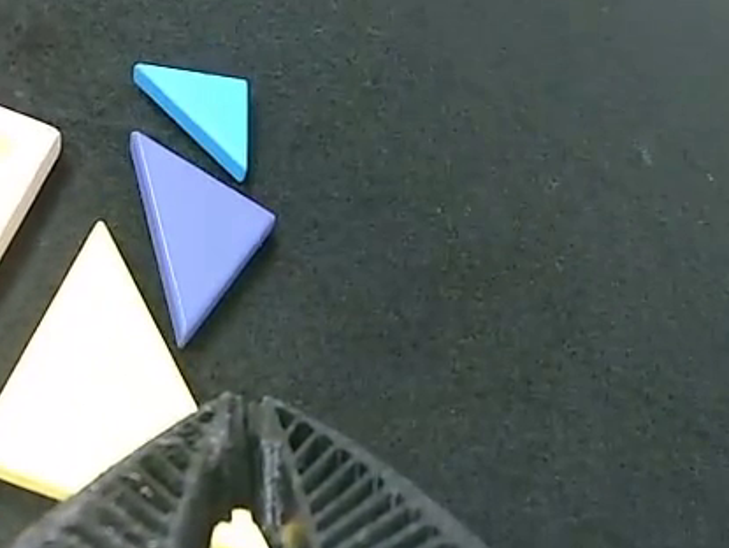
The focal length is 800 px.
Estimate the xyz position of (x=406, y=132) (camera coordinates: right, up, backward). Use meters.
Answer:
(0.013, 0.045, -0.257)

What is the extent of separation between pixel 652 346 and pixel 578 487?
5.6 cm

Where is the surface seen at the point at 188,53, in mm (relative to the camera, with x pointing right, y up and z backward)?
(-54, 68, -246)

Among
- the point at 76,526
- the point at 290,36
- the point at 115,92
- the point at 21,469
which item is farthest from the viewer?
the point at 290,36

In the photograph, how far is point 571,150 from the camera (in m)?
0.28

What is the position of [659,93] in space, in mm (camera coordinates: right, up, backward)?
(109, 67, -308)

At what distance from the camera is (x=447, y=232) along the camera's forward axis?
241mm

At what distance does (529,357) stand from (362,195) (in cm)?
6.7

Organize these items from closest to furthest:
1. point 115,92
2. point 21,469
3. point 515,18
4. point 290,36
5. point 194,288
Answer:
1. point 21,469
2. point 194,288
3. point 115,92
4. point 290,36
5. point 515,18

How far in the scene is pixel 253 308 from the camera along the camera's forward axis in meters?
0.21

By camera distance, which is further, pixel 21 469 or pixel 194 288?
pixel 194 288

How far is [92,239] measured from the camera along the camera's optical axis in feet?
0.66

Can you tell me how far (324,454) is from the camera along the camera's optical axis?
0.11 metres

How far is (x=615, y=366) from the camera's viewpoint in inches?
9.27

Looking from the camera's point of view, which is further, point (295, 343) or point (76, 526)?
point (295, 343)

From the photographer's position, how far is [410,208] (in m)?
0.24

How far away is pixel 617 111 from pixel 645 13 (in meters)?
0.06

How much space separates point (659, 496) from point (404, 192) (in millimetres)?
110

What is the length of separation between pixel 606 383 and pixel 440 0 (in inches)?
5.99

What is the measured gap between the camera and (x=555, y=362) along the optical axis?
229mm

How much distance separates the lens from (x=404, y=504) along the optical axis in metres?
0.10

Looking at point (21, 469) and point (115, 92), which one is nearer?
point (21, 469)

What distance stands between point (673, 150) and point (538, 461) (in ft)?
0.46
